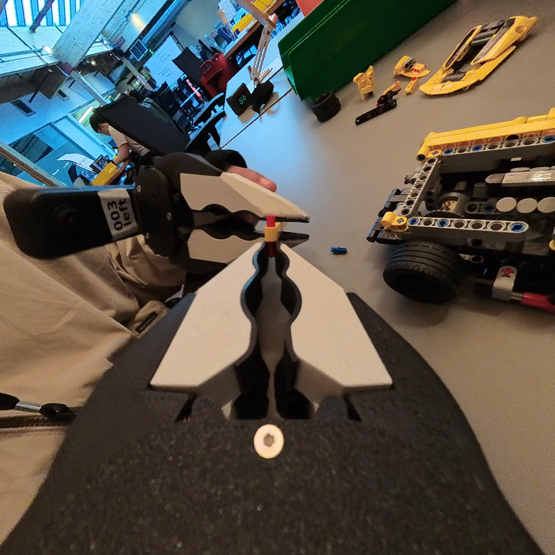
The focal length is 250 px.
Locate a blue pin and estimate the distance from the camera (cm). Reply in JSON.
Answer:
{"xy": [338, 249], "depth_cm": 24.0}

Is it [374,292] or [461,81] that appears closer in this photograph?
[374,292]

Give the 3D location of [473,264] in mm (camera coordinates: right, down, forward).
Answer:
(125, -8, 159)

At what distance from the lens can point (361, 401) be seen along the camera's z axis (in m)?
0.061

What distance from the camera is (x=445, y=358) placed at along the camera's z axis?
152 millimetres

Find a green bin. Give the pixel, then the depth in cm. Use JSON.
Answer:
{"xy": [361, 26], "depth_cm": 39.6}

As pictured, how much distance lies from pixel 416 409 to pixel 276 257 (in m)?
0.084

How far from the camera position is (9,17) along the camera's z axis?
13.405 feet

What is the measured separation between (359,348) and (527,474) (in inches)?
4.54

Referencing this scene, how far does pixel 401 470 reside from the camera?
0.153ft

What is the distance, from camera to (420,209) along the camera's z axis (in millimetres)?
224

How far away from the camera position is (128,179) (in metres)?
3.253

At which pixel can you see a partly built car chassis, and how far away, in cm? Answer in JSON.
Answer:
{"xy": [475, 207], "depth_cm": 15.5}

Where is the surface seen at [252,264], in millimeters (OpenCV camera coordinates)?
(-11, -6, 112)

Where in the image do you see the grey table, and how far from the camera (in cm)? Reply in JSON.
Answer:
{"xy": [329, 169], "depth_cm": 33.7}

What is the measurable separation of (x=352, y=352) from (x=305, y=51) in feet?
1.735

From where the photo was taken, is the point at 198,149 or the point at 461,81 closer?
the point at 461,81

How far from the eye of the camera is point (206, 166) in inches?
6.32

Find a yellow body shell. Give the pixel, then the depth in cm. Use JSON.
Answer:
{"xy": [480, 57], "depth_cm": 26.3}

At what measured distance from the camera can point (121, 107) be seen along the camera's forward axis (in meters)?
1.122

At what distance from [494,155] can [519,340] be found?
0.373 feet

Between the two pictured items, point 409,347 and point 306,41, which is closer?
point 409,347

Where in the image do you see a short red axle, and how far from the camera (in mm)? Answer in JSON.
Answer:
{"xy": [270, 220], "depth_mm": 140}
